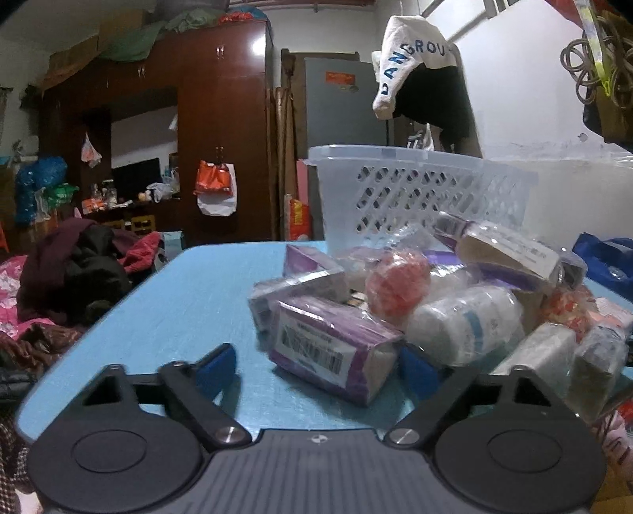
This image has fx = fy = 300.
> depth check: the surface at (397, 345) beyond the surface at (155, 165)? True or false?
False.
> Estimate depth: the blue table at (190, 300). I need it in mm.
244 millimeters.
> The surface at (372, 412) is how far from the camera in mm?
125 millimeters.
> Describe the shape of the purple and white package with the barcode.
It is a rectangular box.
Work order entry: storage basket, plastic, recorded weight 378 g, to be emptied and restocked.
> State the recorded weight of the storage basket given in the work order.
The recorded weight of the storage basket is 378 g.
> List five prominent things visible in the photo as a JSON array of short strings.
["light blue table", "translucent plastic basket", "purple and white box", "brown wooden cabinet", "black gripper fingers"]
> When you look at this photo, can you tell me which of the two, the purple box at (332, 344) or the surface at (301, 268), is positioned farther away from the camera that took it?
The surface at (301, 268).
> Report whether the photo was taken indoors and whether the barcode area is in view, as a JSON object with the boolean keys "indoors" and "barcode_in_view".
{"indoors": true, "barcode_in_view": true}
